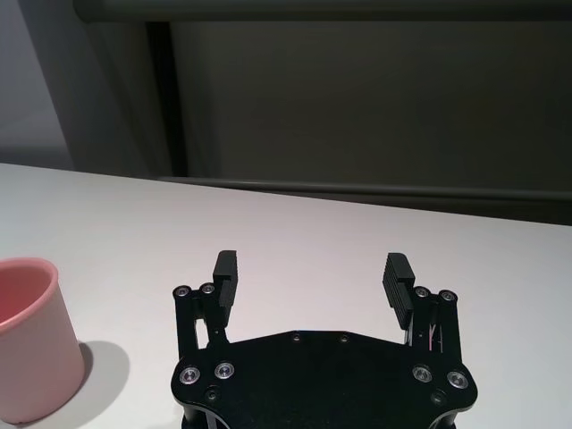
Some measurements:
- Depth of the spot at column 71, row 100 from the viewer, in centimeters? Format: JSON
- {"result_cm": 60.4}
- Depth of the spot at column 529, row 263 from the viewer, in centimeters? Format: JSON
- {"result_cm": 34.8}
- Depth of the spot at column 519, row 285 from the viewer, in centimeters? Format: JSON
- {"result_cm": 31.9}
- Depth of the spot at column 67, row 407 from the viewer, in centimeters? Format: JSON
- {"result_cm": 22.3}
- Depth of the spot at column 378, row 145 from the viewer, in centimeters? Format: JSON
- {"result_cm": 90.4}
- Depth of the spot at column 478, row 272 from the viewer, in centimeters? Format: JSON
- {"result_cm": 33.6}
